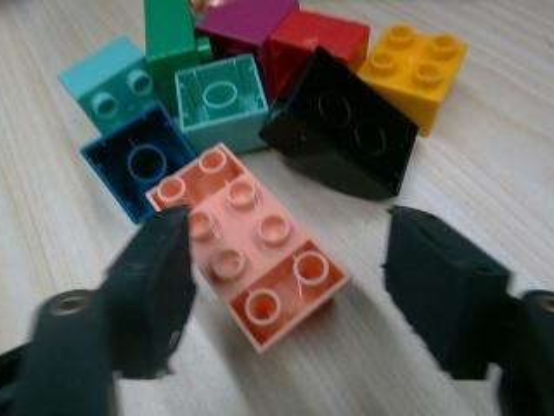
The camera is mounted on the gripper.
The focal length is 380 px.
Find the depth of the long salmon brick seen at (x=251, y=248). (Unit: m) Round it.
0.11 metres
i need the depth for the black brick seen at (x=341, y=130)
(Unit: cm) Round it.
13 centimetres
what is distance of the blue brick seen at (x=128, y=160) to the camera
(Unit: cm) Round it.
13 centimetres
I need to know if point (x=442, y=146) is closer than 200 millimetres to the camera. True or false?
true
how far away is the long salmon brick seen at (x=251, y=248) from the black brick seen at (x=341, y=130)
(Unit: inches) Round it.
2 inches
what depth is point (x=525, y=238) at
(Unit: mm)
123 millimetres
